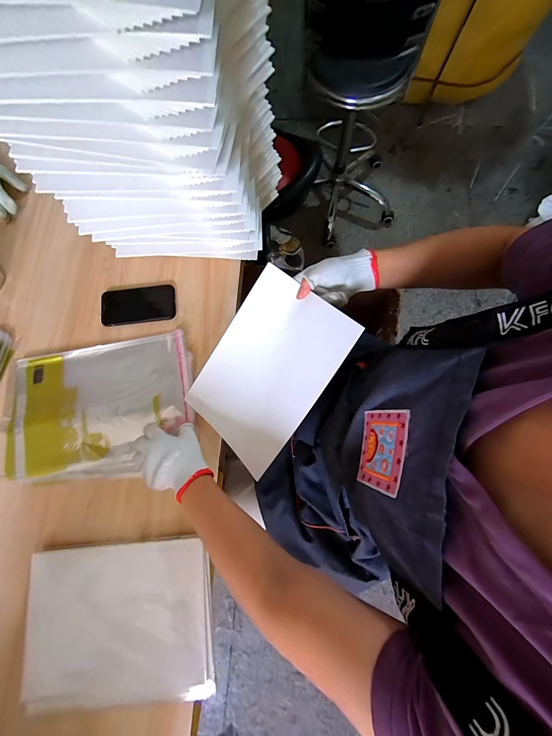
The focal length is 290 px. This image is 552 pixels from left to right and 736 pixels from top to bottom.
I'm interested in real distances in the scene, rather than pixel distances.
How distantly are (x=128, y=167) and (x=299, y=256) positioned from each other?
4.590ft

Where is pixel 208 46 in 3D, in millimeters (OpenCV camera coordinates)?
(-58, -279, 250)

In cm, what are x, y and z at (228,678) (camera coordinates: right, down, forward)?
(-18.3, 120.1, 111.6)

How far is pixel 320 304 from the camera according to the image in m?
0.477

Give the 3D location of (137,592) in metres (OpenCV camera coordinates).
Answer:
(-0.236, 0.381, 0.490)

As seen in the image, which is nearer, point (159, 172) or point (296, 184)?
point (159, 172)

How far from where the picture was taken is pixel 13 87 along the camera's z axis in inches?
11.41

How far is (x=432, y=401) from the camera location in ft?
0.828

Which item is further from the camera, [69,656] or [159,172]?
[69,656]

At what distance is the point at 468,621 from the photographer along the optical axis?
0.168 meters

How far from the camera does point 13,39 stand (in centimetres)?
25.4

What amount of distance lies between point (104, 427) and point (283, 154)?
3.192 ft

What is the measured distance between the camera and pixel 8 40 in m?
0.256

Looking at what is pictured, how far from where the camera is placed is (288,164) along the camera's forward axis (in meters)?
0.960

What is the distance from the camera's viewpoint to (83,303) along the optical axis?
23.40 inches

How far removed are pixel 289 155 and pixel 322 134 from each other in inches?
24.68

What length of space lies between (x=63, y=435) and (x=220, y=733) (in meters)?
1.347

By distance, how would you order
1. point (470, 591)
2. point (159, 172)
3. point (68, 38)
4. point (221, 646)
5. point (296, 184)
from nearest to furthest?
point (470, 591) < point (68, 38) < point (159, 172) < point (296, 184) < point (221, 646)

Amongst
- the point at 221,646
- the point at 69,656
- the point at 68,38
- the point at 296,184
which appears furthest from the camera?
the point at 221,646

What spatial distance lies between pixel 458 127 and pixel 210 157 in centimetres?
212.7

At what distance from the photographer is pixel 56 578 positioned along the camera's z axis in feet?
1.581

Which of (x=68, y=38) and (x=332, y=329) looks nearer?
(x=68, y=38)

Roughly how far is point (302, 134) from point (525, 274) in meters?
1.792
